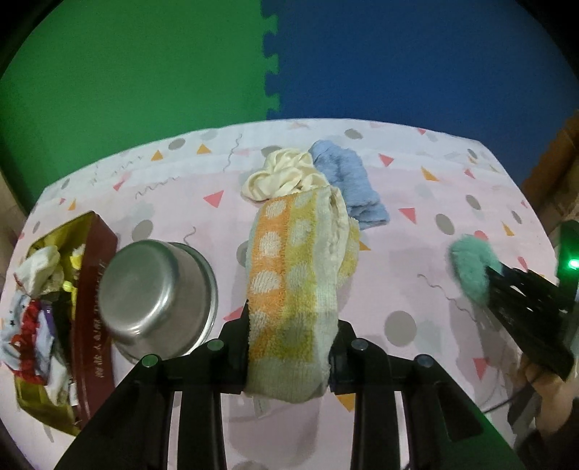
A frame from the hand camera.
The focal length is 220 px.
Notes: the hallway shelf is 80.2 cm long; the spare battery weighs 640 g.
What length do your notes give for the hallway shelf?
80.2 cm
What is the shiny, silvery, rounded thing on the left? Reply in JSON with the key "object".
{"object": "metal bowl"}
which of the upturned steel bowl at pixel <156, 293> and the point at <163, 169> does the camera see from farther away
I think the point at <163, 169>.
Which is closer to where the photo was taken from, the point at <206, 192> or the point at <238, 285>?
Closer: the point at <238, 285>
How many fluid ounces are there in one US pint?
There are 16 US fluid ounces in one US pint.
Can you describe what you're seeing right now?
My black gripper is holding a yellow and orange checked cloth above a pale surface printed with triangles and dots, with other crumpled cloths, a shiny metal bowl and a box of mixed items around it, and another gripper at the right holding a green cloth.
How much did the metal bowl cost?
I can't tell what the bowl cost from a photo.
